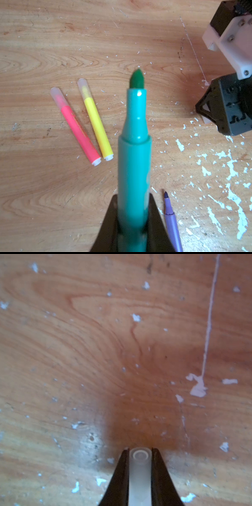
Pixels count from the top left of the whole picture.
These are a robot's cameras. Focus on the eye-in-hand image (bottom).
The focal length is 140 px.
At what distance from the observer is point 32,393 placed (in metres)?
0.099

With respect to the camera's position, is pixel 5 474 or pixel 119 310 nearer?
pixel 119 310

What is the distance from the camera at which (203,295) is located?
8.0cm

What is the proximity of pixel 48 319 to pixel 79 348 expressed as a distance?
0.024 meters

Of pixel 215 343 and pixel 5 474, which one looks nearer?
pixel 215 343

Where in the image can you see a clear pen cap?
(139, 472)

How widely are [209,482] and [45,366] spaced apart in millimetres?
136

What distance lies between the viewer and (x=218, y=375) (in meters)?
0.086

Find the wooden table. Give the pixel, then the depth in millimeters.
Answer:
(53, 341), 93 millimeters

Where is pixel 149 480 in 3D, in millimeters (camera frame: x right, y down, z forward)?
(17, 63, 96)

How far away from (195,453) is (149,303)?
9.9 centimetres

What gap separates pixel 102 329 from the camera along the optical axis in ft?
0.291

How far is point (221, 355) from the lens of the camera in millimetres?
84

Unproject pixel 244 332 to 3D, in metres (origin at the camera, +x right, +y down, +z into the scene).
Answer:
(0.075, -0.028, 0.081)

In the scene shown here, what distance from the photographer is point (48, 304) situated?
89 mm

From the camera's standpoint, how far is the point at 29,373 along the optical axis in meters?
0.097

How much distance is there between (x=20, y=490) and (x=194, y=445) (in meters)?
0.127

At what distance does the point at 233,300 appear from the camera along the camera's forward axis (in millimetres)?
79
